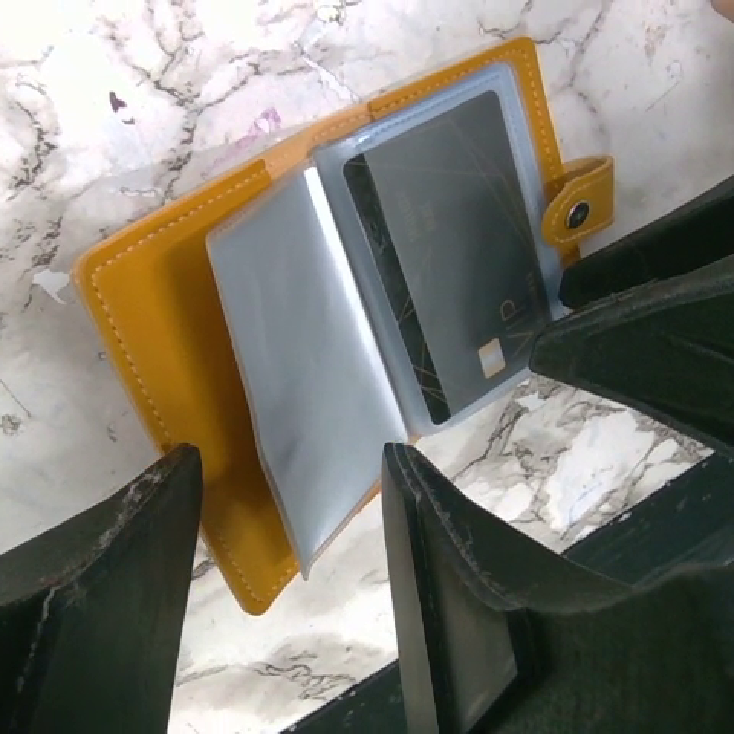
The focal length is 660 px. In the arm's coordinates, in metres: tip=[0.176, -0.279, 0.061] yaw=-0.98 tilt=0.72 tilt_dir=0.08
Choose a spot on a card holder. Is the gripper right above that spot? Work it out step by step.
Card holder: pixel (142, 276)
Spot straight below the gripper: (282, 447)
Gap right in the image ≈ -0.030 m
Gap up in the image ≈ 0.042 m
Image right, in the arm's axes = (cos(yaw), sin(yaw)) = (cos(-0.98), sin(-0.98)) = (0.557, -0.830)
Image up, in the arm's axes = (-sin(yaw), cos(yaw)) = (0.830, 0.557)
Move = gap right × image right + gap up × image up = -0.030 × (0.557, -0.830) + 0.042 × (0.830, 0.557) = (0.018, 0.048) m
New position = tip + move = (0.176, -0.279) + (0.018, 0.048) = (0.194, -0.231) m
Distance to move = √(0.018² + 0.048²) = 0.051 m
Lined up (within 0.02 m)? 0.051 ≥ 0.02, so no
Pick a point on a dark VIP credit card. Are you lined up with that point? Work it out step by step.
Dark VIP credit card: pixel (431, 182)
Spot straight below the gripper: (282, 447)
Gap right in the image ≈ 0.053 m
Gap up in the image ≈ 0.062 m
Image right, in the arm's axes = (cos(yaw), sin(yaw)) = (cos(-0.98), sin(-0.98)) = (0.557, -0.830)
Image up, in the arm's axes = (-sin(yaw), cos(yaw)) = (0.830, 0.557)
Move = gap right × image right + gap up × image up = 0.053 × (0.557, -0.830) + 0.062 × (0.830, 0.557) = (0.081, -0.009) m
New position = tip + move = (0.176, -0.279) + (0.081, -0.009) = (0.257, -0.288) m
Distance to move = √(0.081² + (-0.009)²) = 0.081 m
Lined up (within 0.02 m)? 0.081 ≥ 0.02, so no
